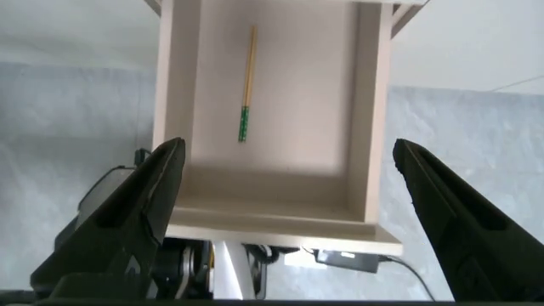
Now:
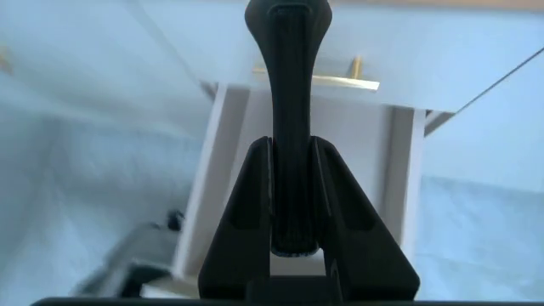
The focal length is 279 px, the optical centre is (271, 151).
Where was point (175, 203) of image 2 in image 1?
[141, 144]
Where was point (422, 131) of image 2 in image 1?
[388, 31]
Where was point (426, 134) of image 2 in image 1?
[392, 35]
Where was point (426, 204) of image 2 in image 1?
[389, 114]
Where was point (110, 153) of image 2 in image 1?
[53, 99]
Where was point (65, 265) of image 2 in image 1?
[37, 221]
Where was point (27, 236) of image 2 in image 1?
out of view
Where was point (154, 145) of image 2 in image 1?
[103, 84]
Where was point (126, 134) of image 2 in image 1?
[67, 75]
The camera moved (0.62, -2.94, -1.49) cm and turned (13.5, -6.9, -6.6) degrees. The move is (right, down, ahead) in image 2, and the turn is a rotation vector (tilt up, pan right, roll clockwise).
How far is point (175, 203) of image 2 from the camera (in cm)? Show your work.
Same point in image 1: (141, 144)
Lens distortion: small
Corrected for the turn = (141, 144) rotated by (-13.5, 6.9, 6.6) degrees = (176, 197)
Parallax in y = 197 - 203 = -6 px, too small to triangulate
Estimated depth ~ 97.8 cm
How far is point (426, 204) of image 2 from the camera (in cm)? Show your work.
Same point in image 1: (389, 114)
Lens distortion: small
Corrected for the turn = (389, 114) rotated by (-13.5, 6.9, 6.6) degrees = (431, 197)
Parallax in y = 197 - 204 = -7 px, too small to triangulate
Estimated depth ~ 88.0 cm
